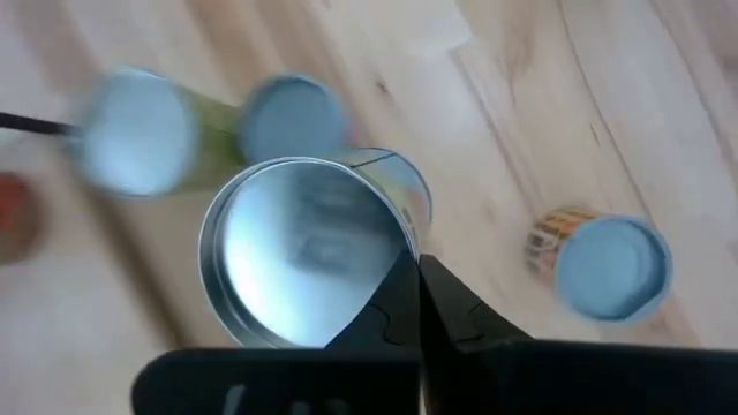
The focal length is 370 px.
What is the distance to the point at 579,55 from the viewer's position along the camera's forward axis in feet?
0.83

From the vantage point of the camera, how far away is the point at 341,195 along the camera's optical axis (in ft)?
0.40

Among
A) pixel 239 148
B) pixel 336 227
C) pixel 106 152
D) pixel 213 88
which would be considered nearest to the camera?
pixel 336 227

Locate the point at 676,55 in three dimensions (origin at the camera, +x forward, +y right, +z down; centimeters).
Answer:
(24.9, 20.5, -10.4)

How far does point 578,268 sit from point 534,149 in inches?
3.55

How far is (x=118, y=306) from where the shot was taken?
0.979ft

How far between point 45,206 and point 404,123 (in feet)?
0.96

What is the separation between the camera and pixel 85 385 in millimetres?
304

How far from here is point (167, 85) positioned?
0.19m

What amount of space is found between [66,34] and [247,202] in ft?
0.95

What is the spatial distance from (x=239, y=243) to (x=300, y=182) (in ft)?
0.10

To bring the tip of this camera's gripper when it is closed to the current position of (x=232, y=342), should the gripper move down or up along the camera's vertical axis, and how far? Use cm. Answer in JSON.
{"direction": "down", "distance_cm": 8.6}

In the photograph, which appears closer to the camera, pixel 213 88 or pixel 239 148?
pixel 239 148

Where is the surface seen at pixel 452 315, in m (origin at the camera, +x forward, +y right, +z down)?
(0.069, 0.015, 0.020)

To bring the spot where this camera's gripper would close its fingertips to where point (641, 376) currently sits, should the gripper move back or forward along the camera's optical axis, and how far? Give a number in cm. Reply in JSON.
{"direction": "back", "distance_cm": 7.6}

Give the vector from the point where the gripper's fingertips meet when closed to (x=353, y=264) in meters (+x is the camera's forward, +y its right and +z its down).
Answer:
(0.016, -0.017, 0.000)

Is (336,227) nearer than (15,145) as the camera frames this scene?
Yes

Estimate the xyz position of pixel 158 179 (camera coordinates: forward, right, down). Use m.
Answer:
(0.190, -0.110, -0.016)

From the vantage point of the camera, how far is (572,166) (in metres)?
0.26

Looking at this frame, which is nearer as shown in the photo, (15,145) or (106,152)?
(106,152)

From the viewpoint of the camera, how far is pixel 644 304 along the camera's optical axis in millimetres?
207

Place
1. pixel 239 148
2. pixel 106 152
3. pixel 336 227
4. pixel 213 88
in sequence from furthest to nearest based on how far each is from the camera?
pixel 213 88 > pixel 239 148 > pixel 106 152 > pixel 336 227

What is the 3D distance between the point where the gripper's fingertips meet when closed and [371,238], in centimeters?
2.0

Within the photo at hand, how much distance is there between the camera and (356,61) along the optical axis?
0.27 metres

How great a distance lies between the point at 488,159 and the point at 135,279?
0.947 feet

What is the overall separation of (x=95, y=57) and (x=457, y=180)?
0.29 meters

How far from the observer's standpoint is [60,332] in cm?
30.3
